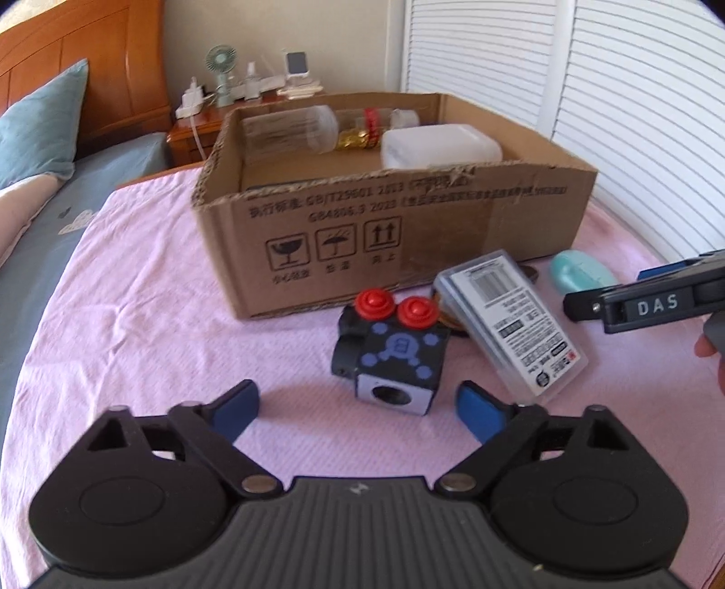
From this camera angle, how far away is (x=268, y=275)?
6.53 inches

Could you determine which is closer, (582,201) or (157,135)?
(582,201)

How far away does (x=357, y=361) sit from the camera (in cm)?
13.4

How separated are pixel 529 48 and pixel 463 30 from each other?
285mm

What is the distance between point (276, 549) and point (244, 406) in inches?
3.53

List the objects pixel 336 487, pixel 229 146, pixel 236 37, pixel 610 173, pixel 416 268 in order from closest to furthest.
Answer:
pixel 336 487 < pixel 416 268 < pixel 229 146 < pixel 610 173 < pixel 236 37

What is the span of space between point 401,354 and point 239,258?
87mm

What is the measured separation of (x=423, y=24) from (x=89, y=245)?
1161 mm

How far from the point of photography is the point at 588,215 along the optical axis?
0.28 m

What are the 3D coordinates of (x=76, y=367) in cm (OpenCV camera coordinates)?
(-18.0, 4.1, 15.7)

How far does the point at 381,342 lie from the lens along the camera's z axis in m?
0.14

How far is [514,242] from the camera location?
0.20 metres

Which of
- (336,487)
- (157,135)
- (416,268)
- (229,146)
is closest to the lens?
(336,487)

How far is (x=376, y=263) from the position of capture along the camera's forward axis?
0.597 ft

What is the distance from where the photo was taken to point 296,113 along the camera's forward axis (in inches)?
11.67

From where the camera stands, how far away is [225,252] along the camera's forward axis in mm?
148

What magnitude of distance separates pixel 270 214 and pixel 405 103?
0.30 m

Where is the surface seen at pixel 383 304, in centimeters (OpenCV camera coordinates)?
(1.0, 0.0, 14.0)

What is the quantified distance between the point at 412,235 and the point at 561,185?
0.353 feet

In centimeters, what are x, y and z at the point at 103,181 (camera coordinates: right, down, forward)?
(-57.0, -27.5, 56.0)

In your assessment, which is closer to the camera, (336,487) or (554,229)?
(336,487)

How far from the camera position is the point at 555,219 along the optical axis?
0.644 feet

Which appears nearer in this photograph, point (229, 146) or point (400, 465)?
point (400, 465)
